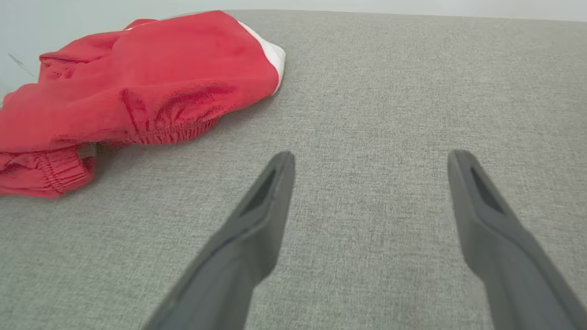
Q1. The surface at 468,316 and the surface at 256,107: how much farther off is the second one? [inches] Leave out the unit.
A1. 4.9

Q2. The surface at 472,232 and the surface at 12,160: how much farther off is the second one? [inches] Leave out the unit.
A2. 5.7

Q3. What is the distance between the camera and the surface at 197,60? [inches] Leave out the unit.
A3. 10.5

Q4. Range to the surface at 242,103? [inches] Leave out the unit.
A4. 10.0

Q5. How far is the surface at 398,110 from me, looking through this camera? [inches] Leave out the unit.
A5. 10.0

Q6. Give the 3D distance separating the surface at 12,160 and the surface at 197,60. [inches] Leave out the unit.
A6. 4.6

